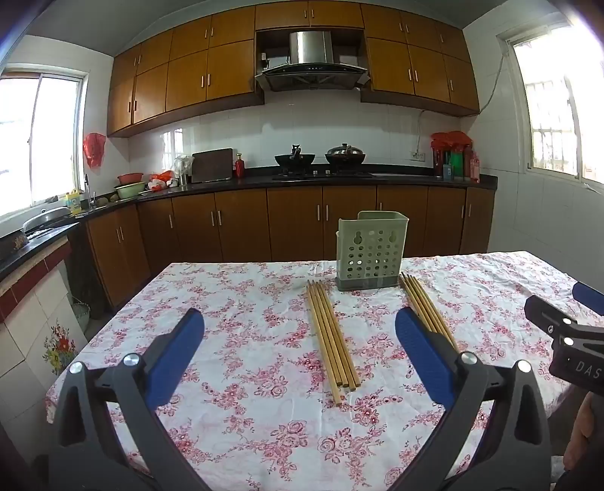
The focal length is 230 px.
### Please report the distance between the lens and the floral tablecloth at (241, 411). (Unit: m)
~0.194 metres

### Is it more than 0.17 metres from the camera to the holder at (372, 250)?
Yes

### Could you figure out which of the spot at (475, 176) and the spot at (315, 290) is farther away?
The spot at (475, 176)

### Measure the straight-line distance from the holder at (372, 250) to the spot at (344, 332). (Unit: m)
~0.160 metres

